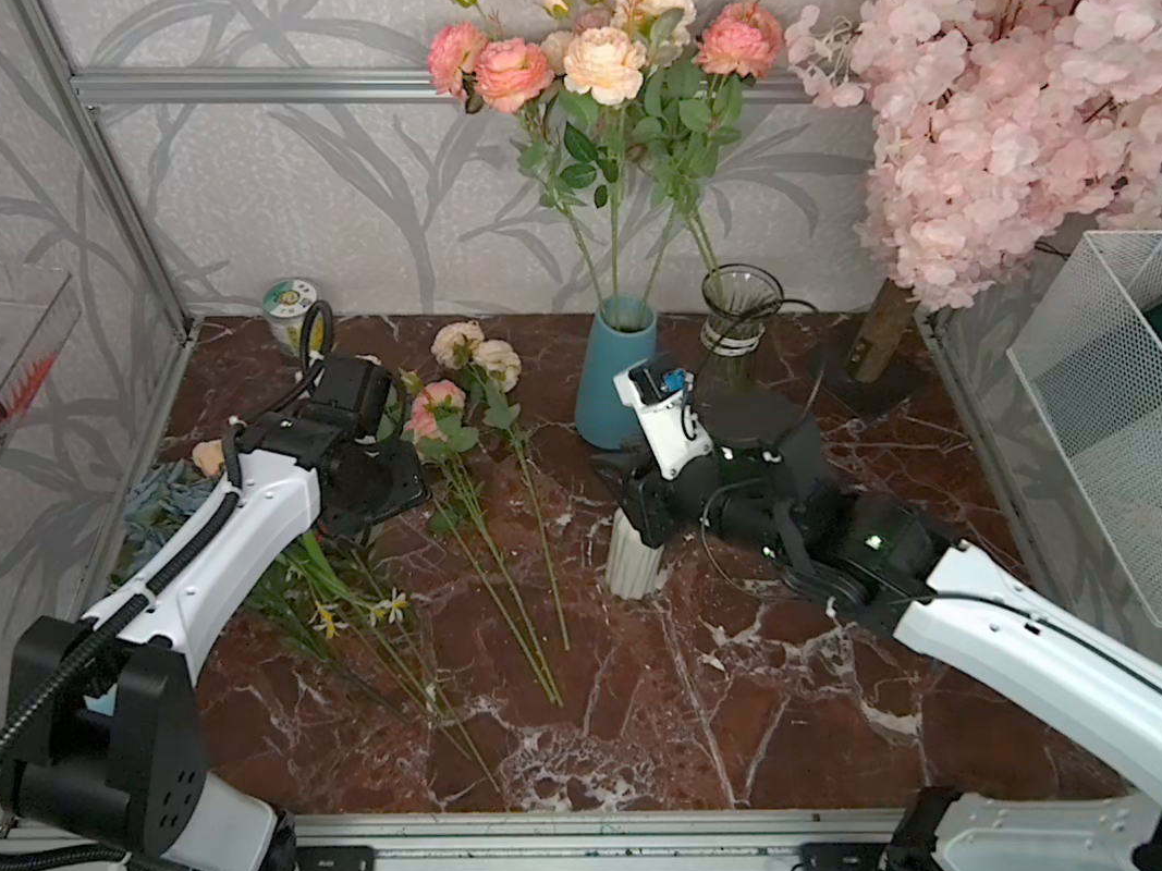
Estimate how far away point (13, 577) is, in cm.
89.3
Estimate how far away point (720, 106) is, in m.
0.835
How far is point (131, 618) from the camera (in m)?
0.458
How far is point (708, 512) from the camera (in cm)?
59.7
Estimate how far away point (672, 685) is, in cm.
87.7
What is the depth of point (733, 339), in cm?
99.3
